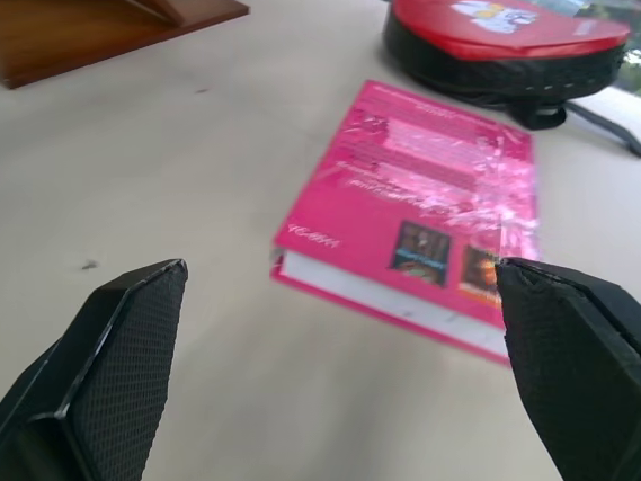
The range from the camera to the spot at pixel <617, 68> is 43.7 cm.
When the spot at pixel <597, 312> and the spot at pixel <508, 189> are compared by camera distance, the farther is the spot at pixel <508, 189>.
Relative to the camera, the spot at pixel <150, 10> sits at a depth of 44.3 cm.
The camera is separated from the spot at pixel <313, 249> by 24.2 cm.
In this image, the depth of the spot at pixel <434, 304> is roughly 23.2 cm.
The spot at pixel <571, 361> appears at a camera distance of 7.3 cm.
